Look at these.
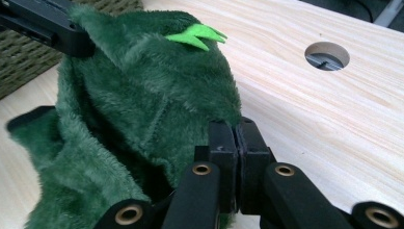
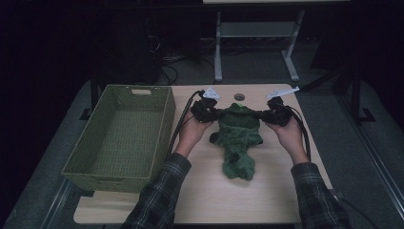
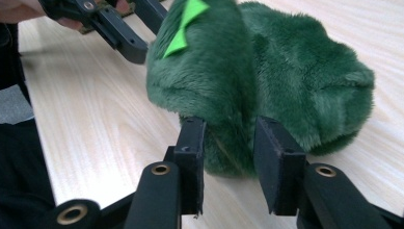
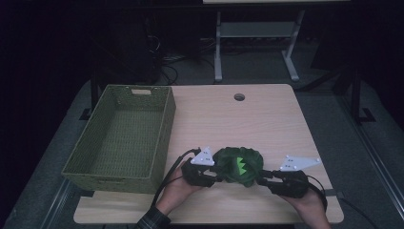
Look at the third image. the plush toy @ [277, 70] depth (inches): 5.2
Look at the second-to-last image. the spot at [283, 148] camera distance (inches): 2.9
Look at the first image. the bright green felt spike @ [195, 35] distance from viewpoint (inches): 3.9
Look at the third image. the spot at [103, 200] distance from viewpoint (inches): 6.6
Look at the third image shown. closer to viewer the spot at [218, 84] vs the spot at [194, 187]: spot at [194, 187]
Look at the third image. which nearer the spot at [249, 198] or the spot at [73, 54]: spot at [249, 198]
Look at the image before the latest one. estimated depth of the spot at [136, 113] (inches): 8.5
